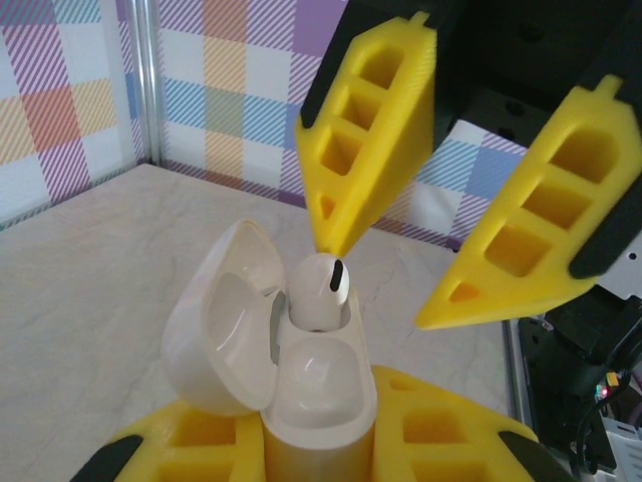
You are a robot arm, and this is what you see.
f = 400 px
Give an estimate of the distance between the white charging case @ [316, 386] and the surface at [66, 433]. Give it in centimetres. Format: JSON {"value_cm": 37.2}
Check whether the white charging case @ [316, 386] lies at a greater depth than the surface at [387, 228]. Format: JSON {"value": false}
How far back from the lens is the surface at [96, 303]? Give it in centimetres. Format: JSON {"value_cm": 47.1}
At what distance from the camera does the surface at [66, 433] appear? Give it in centimetres. Format: JSON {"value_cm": 34.0}
How far do you reckon the surface at [96, 303] is from the surface at [331, 126]? Give it in centimetres. Format: JSON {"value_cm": 46.7}
